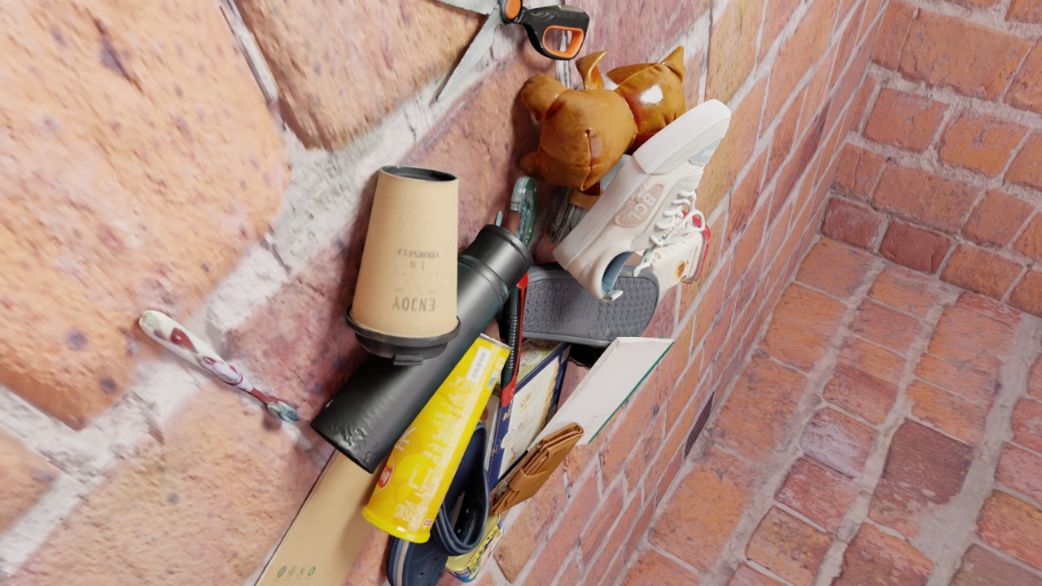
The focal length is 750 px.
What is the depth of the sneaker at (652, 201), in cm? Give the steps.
Opposite edges: (731, 113), (578, 282)
Actual span across the line of sight ~ 23.1 cm
Apparent span = sqrt((731 - 578)**2 + (282 - 113)**2) = 228 px
Depth = focal length * actual span / apparent span = 750 * 23.1 / 228 = 76.0 cm
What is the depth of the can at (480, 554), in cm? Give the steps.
Opposite edges: (502, 522), (451, 574)
Actual span across the line of sight ~ 10.1 cm
Apparent span = sqrt((502 - 451)**2 + (574 - 522)**2) = 73 px
Depth = focal length * actual span / apparent span = 750 * 10.1 / 73 = 103.8 cm
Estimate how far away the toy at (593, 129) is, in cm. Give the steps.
Opposite edges: (520, 101), (686, 101)
Actual span across the line of sight ~ 16.8 cm
Apparent span = 686 - 520 = 166 px
Depth = focal length * actual span / apparent span = 750 * 16.8 / 166 = 75.9 cm
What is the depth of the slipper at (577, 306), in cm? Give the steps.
Opposite edges: (524, 302), (657, 306)
Actual span across the line of sight ~ 16.3 cm
Apparent span = sqrt((657 - 524)**2 + (306 - 302)**2) = 133 px
Depth = focal length * actual span / apparent span = 750 * 16.3 / 133 = 91.9 cm
